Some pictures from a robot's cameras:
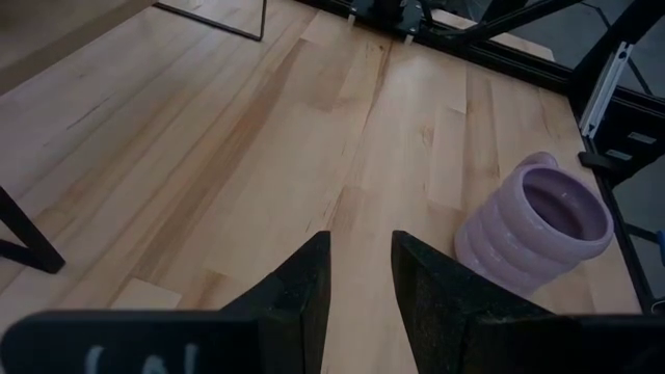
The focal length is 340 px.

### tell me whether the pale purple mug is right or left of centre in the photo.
Right.

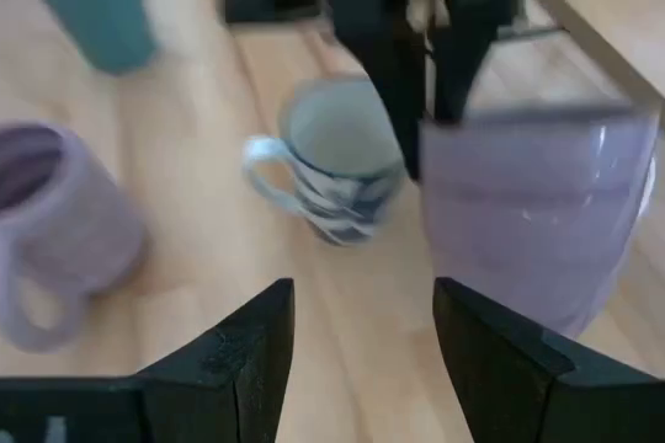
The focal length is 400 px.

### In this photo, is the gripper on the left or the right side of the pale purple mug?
Right.

